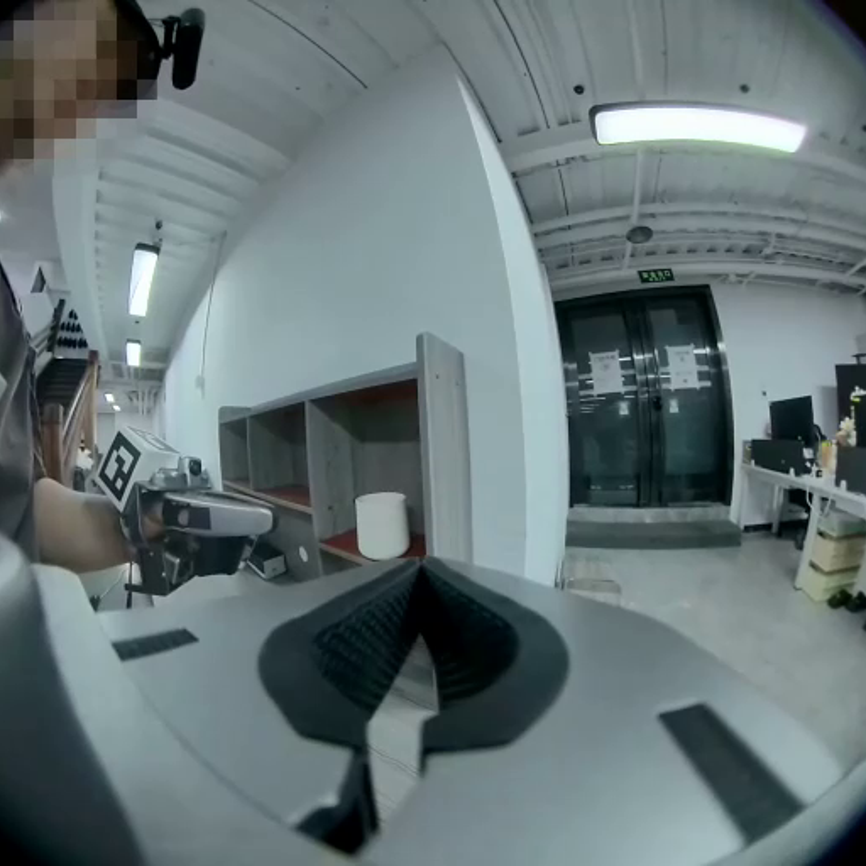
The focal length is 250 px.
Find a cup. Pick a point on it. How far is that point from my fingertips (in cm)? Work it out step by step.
Where the fingertips would meet: at (404, 553), depth ≈ 10.7 cm
Cup: at (381, 525), depth ≈ 39.4 cm
Forward = object depth − fingertip depth = 39.4 − 10.7 = 28.7 cm
Right of the fingertips ≈ -5.5 cm
Down from the fingertips ≈ 9.4 cm
Straight-line distance = √(forward² + right² + down²) = √(28.7² + (-5.5)² + 9.4²) = 30.7 cm
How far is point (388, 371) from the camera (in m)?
0.488
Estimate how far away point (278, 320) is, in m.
0.812
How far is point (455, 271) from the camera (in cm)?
43.6
